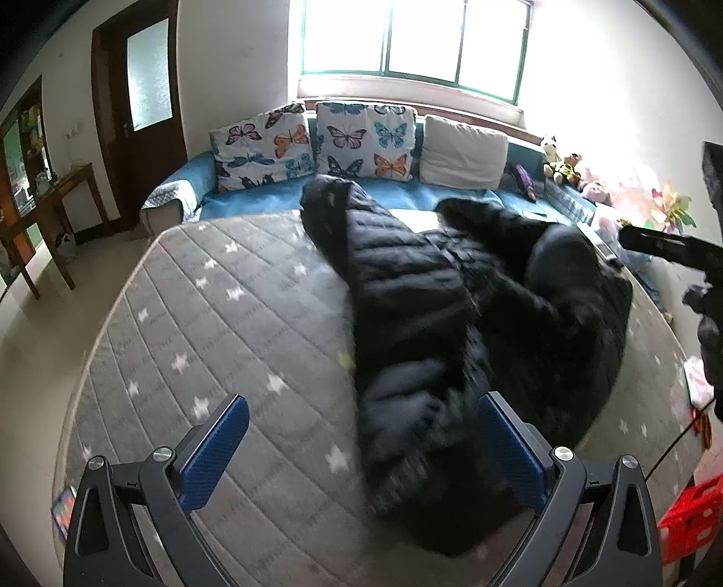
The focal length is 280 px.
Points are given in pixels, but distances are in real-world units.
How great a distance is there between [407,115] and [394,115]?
9.2 centimetres

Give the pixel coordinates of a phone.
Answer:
[63, 515]

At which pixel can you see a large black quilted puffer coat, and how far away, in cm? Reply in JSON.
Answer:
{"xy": [452, 316], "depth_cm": 25.9}

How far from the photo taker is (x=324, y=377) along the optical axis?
0.961 feet

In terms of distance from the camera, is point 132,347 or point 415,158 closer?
point 132,347

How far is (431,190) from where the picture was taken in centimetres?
152.9

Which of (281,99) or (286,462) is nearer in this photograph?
(286,462)

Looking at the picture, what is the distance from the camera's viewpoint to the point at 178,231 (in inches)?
19.33

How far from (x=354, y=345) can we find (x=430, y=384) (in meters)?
0.09

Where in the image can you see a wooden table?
(50,212)

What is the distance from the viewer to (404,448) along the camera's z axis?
18.1 cm

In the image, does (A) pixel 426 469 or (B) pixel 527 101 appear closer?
(A) pixel 426 469

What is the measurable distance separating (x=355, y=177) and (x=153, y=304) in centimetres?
148.8

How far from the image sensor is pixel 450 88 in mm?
1840

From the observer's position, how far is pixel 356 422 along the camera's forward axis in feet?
0.85

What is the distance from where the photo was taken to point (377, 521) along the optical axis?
0.20 metres

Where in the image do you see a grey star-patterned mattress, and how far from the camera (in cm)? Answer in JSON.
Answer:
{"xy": [217, 325], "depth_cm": 33.2}

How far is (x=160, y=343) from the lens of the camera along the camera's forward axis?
0.30 metres

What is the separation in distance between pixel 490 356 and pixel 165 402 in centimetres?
33.7

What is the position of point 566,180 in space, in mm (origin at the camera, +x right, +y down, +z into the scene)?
(1597, -1032, 1544)

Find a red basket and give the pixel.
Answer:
(692, 515)

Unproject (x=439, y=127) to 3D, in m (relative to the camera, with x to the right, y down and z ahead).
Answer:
(0.505, -1.207, 1.458)
